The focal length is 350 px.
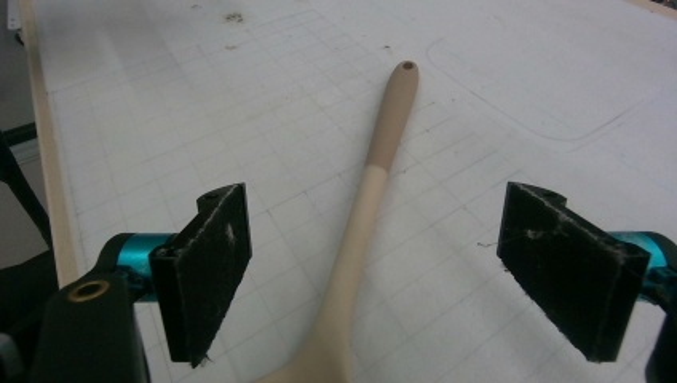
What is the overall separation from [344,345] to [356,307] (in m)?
0.02

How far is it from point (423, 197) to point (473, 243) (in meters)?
0.04

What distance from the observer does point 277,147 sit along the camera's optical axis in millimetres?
228

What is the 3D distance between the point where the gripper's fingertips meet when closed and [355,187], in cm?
9.4

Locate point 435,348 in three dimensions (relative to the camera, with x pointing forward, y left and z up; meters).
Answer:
(0.151, -0.042, -0.069)

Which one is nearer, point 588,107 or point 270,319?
point 270,319

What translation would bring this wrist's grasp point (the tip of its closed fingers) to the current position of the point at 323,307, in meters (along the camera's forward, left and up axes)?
(0.049, 0.016, -0.048)

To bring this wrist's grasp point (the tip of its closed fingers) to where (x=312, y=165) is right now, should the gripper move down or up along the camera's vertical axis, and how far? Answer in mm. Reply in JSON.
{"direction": "up", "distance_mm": 23}

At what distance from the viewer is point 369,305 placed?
0.535 feet

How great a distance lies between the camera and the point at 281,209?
19.8 cm

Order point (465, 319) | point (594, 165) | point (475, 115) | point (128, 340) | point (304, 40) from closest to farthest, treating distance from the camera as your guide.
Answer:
1. point (128, 340)
2. point (465, 319)
3. point (594, 165)
4. point (475, 115)
5. point (304, 40)

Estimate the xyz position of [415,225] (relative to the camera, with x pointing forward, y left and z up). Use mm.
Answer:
(189, -42, -19)

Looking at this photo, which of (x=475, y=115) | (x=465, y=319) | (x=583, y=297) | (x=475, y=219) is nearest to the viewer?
(x=583, y=297)

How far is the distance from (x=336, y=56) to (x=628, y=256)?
26.7cm

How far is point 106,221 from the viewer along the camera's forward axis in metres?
0.20

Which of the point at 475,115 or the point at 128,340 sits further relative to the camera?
the point at 475,115

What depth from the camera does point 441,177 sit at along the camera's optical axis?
0.684 feet

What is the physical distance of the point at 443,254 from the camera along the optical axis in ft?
0.58

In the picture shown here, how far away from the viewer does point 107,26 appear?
0.34 meters

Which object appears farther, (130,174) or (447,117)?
(447,117)

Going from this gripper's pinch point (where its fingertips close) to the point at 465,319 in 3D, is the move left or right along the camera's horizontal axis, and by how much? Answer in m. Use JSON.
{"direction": "right", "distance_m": 0.049}

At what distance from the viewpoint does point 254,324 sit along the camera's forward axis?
0.16 m

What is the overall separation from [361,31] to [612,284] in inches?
11.92

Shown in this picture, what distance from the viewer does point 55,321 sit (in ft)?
0.17

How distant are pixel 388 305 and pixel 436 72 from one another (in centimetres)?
19.3

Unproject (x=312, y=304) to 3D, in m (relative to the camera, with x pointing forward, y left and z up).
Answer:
(0.165, 0.012, -0.054)
